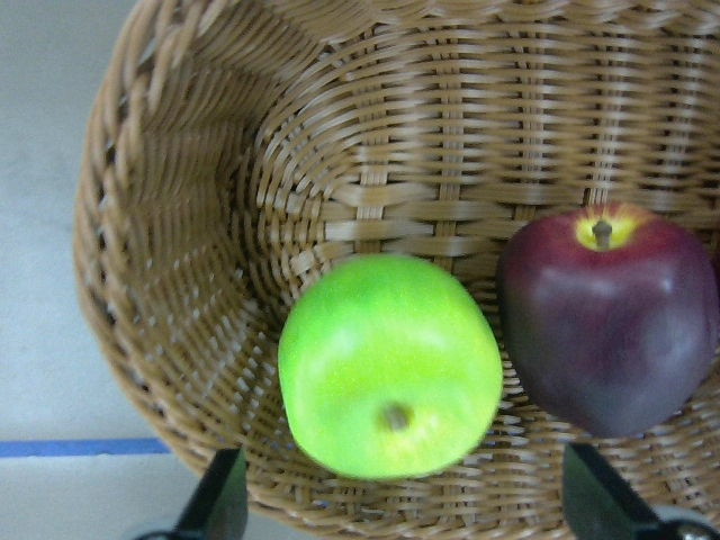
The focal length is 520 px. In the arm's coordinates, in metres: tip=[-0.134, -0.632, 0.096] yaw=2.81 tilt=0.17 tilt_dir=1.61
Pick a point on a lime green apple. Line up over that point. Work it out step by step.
Lime green apple: at (390, 366)
Going straight down, the gripper lands at: (395, 431)
Gap right in the image ≈ -0.002 m
Gap up in the image ≈ 0.024 m
Image right, in the arm's axes = (cos(yaw), sin(yaw)) = (cos(2.81), sin(2.81)) = (-0.946, 0.326)
Image up, in the arm's axes = (-sin(yaw), cos(yaw)) = (-0.326, -0.946)
Move = gap right * image right + gap up * image up = -0.002 * (-0.946, 0.326) + 0.024 * (-0.326, -0.946) = (-0.006, -0.023) m
Goal = tip + move = (-0.134, -0.632) + (-0.006, -0.023) = (-0.140, -0.655) m
Distance to move = sqrt((-0.006)^2 + (-0.023)^2) = 0.024 m
Lined up before the move (within 0.02 m)? 0.024 >= 0.02, so no
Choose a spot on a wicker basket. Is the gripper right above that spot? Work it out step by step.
Wicker basket: at (276, 140)
Going straight down, the gripper lands at: (395, 431)
Gap right in the image ≈ -0.040 m
Gap up in the image ≈ 0.093 m
Image right, in the arm's axes = (cos(yaw), sin(yaw)) = (cos(2.81), sin(2.81)) = (-0.946, 0.326)
Image up, in the arm's axes = (-sin(yaw), cos(yaw)) = (-0.326, -0.946)
Move = gap right * image right + gap up * image up = -0.040 * (-0.946, 0.326) + 0.093 * (-0.326, -0.946) = (0.008, -0.101) m
Goal = tip + move = (-0.134, -0.632) + (0.008, -0.101) = (-0.126, -0.733) m
Distance to move = sqrt(0.008^2 + (-0.101)^2) = 0.101 m
Lined up (within 0.02 m)? 0.101 >= 0.02, so no
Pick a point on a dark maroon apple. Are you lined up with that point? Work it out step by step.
Dark maroon apple: at (609, 287)
Going straight down, the gripper lands at: (395, 431)
Gap right in the image ≈ 0.073 m
Gap up in the image ≈ 0.044 m
Image right, in the arm's axes = (cos(yaw), sin(yaw)) = (cos(2.81), sin(2.81)) = (-0.946, 0.326)
Image up, in the arm's axes = (-sin(yaw), cos(yaw)) = (-0.326, -0.946)
Move = gap right * image right + gap up * image up = 0.073 * (-0.946, 0.326) + 0.044 * (-0.326, -0.946) = (-0.083, -0.018) m
Goal = tip + move = (-0.134, -0.632) + (-0.083, -0.018) = (-0.217, -0.650) m
Distance to move = sqrt((-0.083)^2 + (-0.018)^2) = 0.085 m
Lined up (within 0.02 m)? 0.085 >= 0.02, so no
